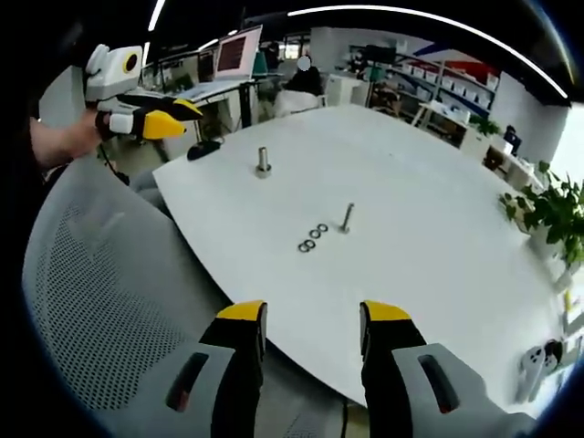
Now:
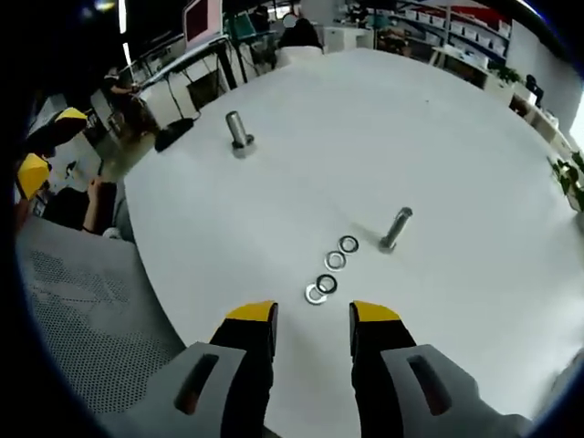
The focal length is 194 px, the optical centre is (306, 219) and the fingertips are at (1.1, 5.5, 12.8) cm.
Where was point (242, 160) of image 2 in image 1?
[262, 179]
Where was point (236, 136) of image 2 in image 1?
[262, 163]
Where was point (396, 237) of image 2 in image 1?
[348, 222]
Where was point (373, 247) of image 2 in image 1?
[336, 230]
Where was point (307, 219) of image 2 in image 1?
[301, 214]
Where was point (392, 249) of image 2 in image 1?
[347, 231]
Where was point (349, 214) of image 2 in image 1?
[324, 214]
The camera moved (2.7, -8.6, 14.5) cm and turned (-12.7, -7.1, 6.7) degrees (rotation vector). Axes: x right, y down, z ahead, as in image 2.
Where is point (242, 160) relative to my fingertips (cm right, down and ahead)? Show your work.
Same point in image 1: (262, 179)
Lens distortion: too large to triangulate
Depth ≈ 25.6 cm
Right of the camera ≈ -9.1 cm
Down from the camera ≈ -8.4 cm
From the fingertips = (right, down, depth) - fingertips = (-9.1, -8.4, 25.6) - (1.1, 5.5, 12.8) = (-10.2, -13.9, 12.8) cm
Would closing now pinch that exact spot? no
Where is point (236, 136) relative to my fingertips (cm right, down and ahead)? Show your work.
Same point in image 1: (262, 163)
Lens distortion: too large to triangulate
Depth ≈ 23.6 cm
Right of the camera ≈ -9.5 cm
Down from the camera ≈ -11.3 cm
From the fingertips = (right, down, depth) - fingertips = (-9.5, -11.3, 23.6) - (1.1, 5.5, 12.8) = (-10.6, -16.8, 10.8) cm
Would closing now pinch that exact spot? no
